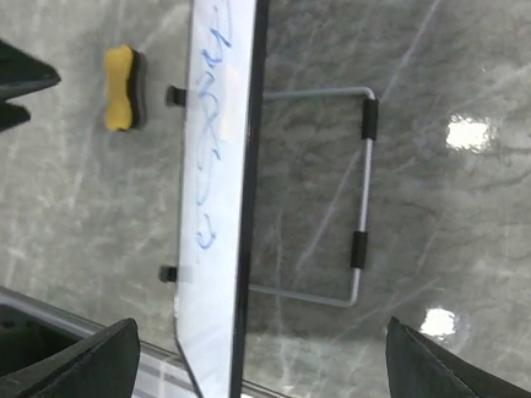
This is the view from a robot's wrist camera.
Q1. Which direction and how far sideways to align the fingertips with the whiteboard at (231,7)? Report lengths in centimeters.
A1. 1.9cm to the left.

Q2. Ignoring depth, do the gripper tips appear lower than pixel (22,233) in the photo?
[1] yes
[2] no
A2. 1

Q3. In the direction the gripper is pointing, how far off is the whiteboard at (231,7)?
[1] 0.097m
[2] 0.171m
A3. 2

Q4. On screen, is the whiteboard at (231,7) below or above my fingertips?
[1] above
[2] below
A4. 1

